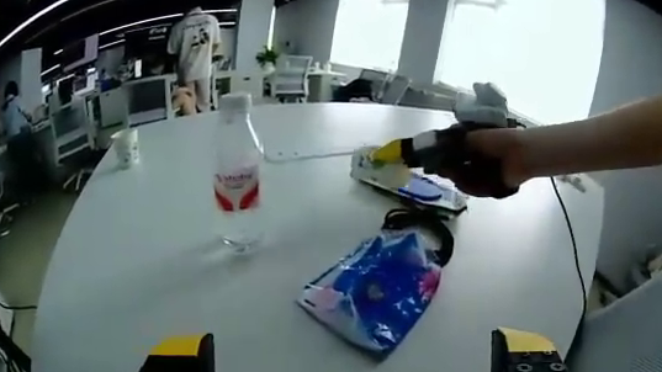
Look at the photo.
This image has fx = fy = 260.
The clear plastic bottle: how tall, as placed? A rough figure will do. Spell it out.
Seven inches.
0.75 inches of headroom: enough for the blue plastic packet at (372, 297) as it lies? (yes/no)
No.
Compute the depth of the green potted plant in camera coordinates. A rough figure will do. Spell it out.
One hundred twelve inches.
